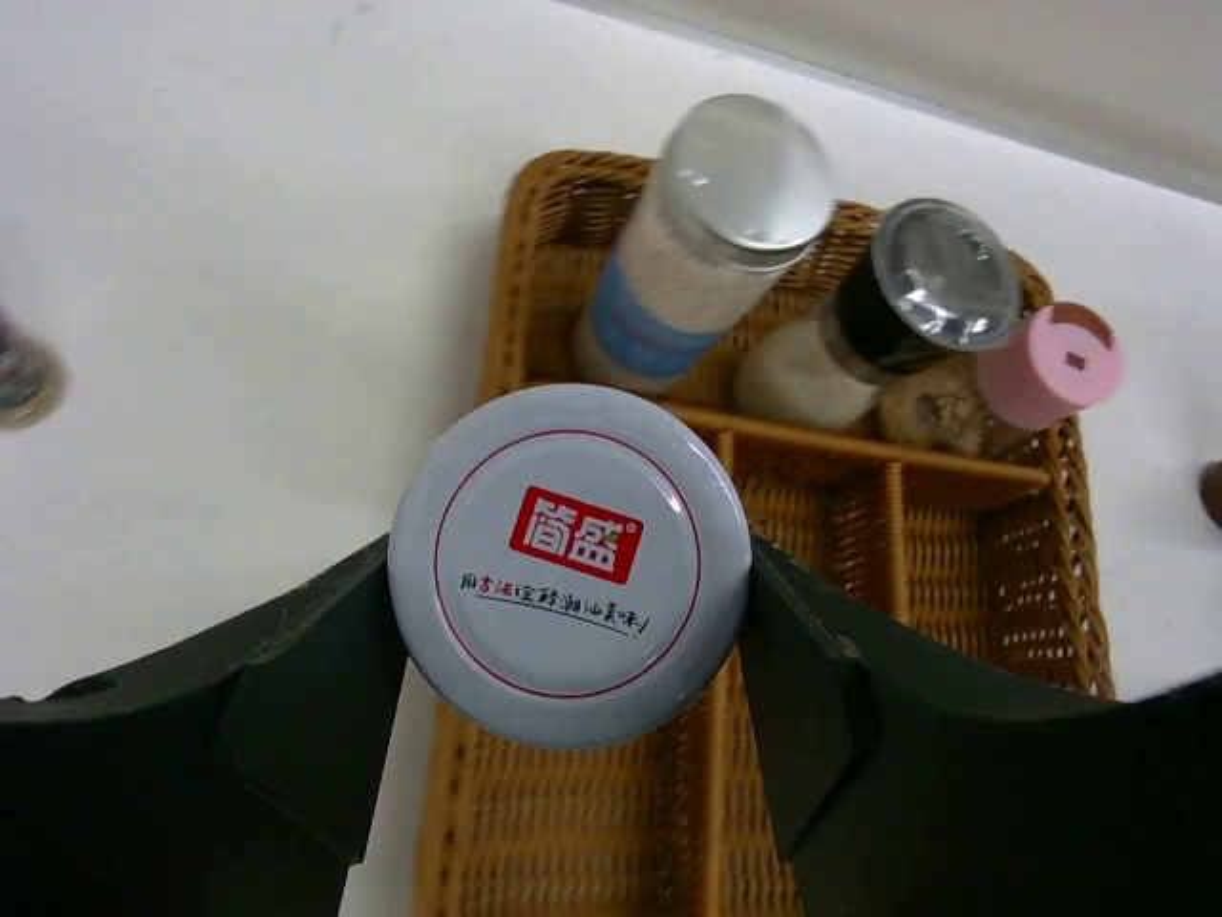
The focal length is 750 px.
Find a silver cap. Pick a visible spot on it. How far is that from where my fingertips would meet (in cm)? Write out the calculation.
Where the fingertips would meet: at (573, 552), depth: about 14.9 cm
Silver cap: at (745, 176), depth: about 23.7 cm
Ahead = object depth - fingertip depth = 23.7 - 14.9 = 8.8 cm
Right of the fingertips: about 5.2 cm
Down from the fingertips: about -11.0 cm
Distance = sqrt(ahead^2 + right^2 + down^2) = sqrt(8.8^2 + 5.2^2 + (-11.0)^2) = 15.0 cm
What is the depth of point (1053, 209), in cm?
50.2
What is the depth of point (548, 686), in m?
0.12
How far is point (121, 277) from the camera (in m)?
0.34
